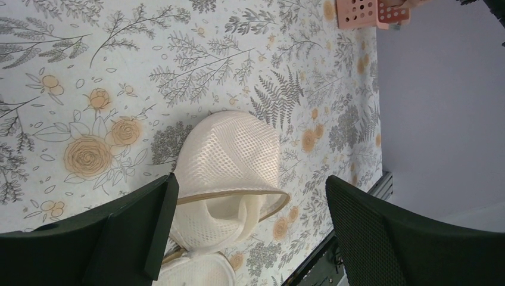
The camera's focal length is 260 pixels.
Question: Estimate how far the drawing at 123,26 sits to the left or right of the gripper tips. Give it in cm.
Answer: left 12.7

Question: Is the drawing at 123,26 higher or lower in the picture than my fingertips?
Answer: higher

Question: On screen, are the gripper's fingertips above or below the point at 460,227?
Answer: above

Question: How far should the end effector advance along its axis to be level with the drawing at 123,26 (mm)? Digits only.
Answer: 171

